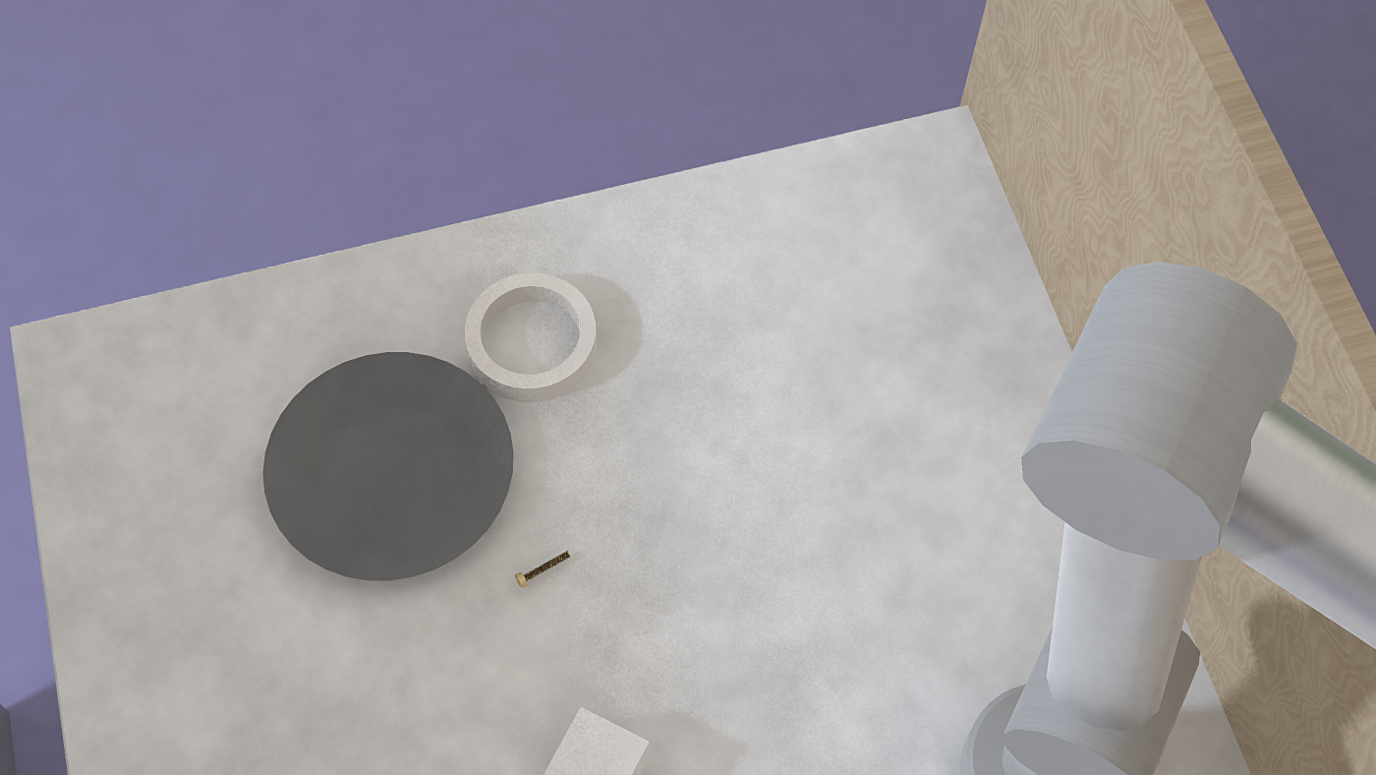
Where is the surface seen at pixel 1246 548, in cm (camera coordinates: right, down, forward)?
(23.6, 6.8, 74.8)

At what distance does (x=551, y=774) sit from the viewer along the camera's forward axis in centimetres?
117.6

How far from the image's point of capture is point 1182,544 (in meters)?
0.741

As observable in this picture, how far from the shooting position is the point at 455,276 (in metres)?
1.393

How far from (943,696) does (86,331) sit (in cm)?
70.7

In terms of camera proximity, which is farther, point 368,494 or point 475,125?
point 475,125

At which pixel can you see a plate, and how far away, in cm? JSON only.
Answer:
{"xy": [388, 466], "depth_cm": 131.7}

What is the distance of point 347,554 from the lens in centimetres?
127.7

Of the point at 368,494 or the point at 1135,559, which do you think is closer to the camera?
the point at 1135,559

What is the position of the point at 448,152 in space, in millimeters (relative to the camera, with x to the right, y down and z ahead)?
(-332, -325, 2455)

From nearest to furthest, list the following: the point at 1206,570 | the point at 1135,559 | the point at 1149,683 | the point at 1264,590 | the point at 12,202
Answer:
the point at 1135,559 < the point at 1149,683 < the point at 1264,590 < the point at 1206,570 < the point at 12,202

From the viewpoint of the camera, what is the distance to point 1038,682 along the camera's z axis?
3.409ft

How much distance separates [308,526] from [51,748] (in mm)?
981

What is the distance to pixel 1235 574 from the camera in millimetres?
1169

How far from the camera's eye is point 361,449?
4.339 ft

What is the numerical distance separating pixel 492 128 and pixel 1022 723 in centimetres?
162.0

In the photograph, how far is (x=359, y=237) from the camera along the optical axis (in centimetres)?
239.4

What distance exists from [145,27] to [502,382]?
146.9 cm
